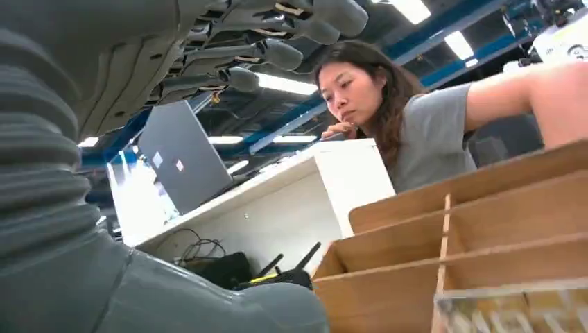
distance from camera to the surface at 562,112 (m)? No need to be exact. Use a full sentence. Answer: The distance between the lens and the surface at 562,112 is 0.47m.
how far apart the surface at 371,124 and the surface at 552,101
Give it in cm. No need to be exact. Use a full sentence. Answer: The distance separating the surface at 371,124 and the surface at 552,101 is roughly 34cm.
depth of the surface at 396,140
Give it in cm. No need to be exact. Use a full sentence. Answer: The range from the camera to the surface at 396,140 is 67cm.
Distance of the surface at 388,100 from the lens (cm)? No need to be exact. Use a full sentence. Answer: Looking through the camera, the surface at 388,100 is about 70cm away.
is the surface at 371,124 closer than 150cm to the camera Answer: yep
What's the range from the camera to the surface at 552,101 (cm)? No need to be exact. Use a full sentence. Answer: The camera sees the surface at 552,101 at a depth of 48cm.
